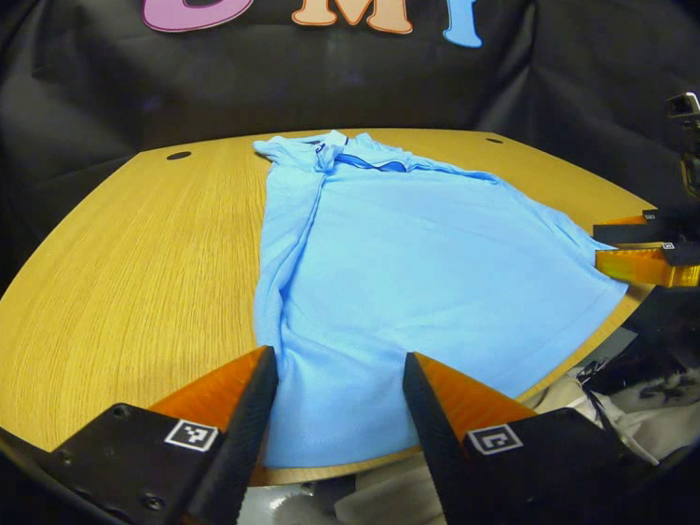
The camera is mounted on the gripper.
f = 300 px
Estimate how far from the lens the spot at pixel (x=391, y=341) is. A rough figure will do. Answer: 0.17 m
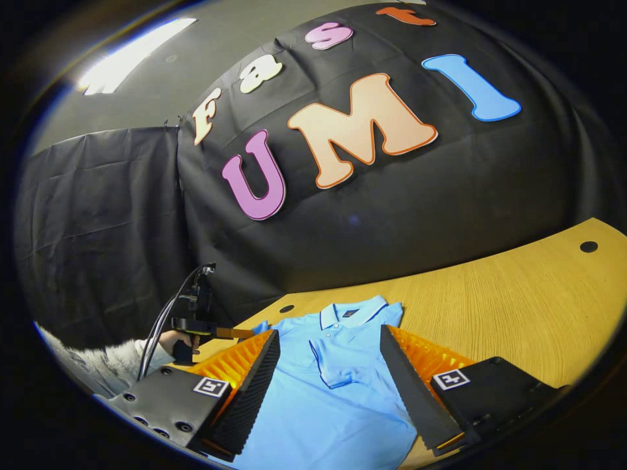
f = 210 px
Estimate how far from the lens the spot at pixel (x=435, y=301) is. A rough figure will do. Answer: 0.34 m
